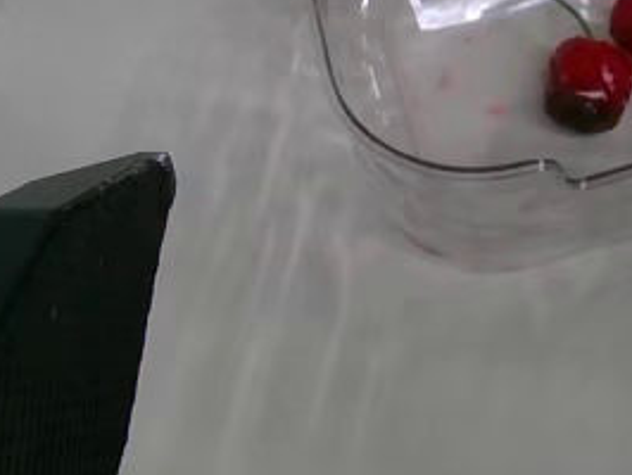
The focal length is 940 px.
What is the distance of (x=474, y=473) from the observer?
24.1 cm

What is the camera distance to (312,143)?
0.297 m

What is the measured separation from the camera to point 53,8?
1.165 feet

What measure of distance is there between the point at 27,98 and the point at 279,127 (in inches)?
3.75

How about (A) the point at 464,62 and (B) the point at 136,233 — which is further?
(A) the point at 464,62

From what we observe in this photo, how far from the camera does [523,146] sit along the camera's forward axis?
0.281m

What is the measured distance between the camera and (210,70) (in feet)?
1.056

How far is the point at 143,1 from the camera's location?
1.136 feet

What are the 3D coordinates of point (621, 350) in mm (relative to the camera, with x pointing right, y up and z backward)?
(81, -30, -246)

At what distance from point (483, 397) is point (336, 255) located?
0.060m

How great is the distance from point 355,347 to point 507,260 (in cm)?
4.9

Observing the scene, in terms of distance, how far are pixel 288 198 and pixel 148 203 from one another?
0.194m

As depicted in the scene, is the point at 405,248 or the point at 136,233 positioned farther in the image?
the point at 405,248

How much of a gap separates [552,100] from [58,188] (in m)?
0.220

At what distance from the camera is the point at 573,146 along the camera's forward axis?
0.926 feet

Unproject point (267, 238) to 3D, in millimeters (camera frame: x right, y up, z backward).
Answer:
(-14, 0, -286)

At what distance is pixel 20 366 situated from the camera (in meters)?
0.069

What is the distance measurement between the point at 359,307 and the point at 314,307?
0.043 ft

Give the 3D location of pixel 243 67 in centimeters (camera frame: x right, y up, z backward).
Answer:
(-2.4, 5.8, -31.9)

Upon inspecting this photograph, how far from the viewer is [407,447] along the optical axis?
0.248m
